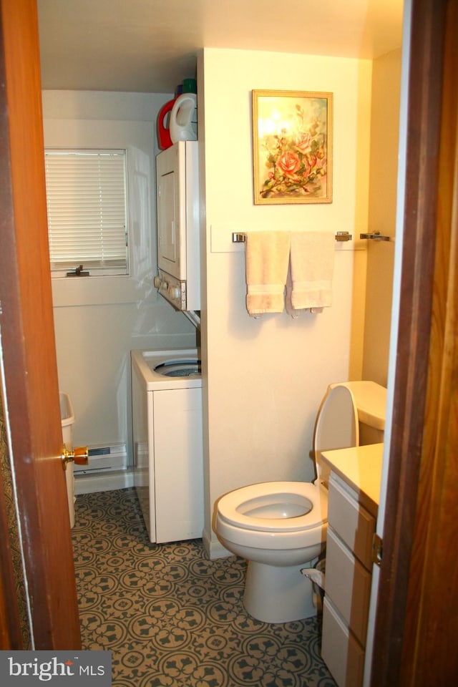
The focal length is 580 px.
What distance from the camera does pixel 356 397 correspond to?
97.7 inches

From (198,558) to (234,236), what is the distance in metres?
1.53

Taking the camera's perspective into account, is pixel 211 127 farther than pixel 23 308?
Yes

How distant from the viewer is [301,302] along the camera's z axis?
256cm

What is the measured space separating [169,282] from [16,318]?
2063mm

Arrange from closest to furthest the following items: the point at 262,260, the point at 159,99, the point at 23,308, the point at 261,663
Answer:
the point at 23,308
the point at 261,663
the point at 262,260
the point at 159,99

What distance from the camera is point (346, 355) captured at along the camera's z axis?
9.36ft

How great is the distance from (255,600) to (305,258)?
4.75 ft

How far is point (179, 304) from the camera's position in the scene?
2.70 metres

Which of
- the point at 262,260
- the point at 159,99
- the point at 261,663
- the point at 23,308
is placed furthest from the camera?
the point at 159,99

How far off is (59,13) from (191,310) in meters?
1.31

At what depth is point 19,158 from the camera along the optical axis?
0.96m

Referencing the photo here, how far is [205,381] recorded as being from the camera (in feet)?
8.89

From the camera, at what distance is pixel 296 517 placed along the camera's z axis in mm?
2242

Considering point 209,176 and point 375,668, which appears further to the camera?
point 209,176

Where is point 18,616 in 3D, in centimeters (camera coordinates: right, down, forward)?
(-34, 43, 92)

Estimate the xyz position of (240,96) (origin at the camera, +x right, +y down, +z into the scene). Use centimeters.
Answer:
(5, -105, 247)

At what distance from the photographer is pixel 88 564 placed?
2.72m

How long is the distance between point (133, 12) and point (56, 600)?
190 cm

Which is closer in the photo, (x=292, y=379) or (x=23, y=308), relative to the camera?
(x=23, y=308)

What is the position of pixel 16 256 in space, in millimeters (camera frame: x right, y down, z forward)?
(-338, -138, 923)

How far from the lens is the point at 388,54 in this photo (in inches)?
98.3

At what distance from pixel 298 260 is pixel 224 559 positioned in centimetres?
146
